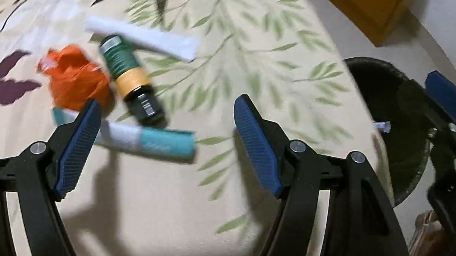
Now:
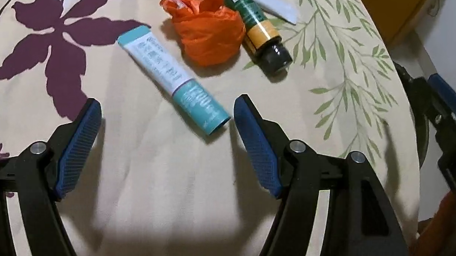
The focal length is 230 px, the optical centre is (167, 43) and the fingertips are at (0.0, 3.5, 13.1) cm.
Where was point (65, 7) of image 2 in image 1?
out of view
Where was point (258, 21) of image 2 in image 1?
[125, 70]
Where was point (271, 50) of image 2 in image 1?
[137, 101]
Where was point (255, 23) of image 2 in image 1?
[120, 73]
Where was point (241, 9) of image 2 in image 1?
[110, 59]
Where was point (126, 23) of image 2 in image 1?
[24, 83]
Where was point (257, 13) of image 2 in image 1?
[125, 61]
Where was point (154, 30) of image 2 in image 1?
[44, 88]
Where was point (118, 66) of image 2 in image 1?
[14, 122]
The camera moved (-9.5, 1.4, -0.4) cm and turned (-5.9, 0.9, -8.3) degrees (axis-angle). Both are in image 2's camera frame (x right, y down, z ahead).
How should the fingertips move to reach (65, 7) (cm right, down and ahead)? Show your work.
Match in image 1: out of view, so can't triangulate
Estimated depth ≈ 18.1 cm
Right of the camera ≈ -8.7 cm
Down from the camera ≈ -3.1 cm
Offset = (right, down, depth) − fingertips = (-8.7, -3.1, 18.1) − (0.0, 3.5, 13.1) = (-8.7, -6.6, 5.0) cm
Between the fingers? no
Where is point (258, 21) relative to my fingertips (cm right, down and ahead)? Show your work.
Match in image 1: (125, 70)
Lens distortion: small
Corrected for the turn = (125, 70) rotated by (5.9, -0.9, 8.3) degrees = (120, 40)
Shift in x = 120 − 258 = -138 px
Pixels from centre = 120 − 167 = -47 px
Depth = (focal length × move right − pixels from centre × move ahead) / shift = (230 × (-9.5) − (-47) × (-0.4)) / (-138) = (-2185 − 18.8) / (-138) = -2203.8 / (-138) = 16.0 cm
Right of the camera ≈ 6.7 cm
Down from the camera ≈ -1.7 cm
Offset = (right, down, depth) − fingertips = (6.7, -1.7, 16.0) − (0.0, 3.5, 13.1) = (6.7, -5.2, 2.9) cm
Between the fingers? no
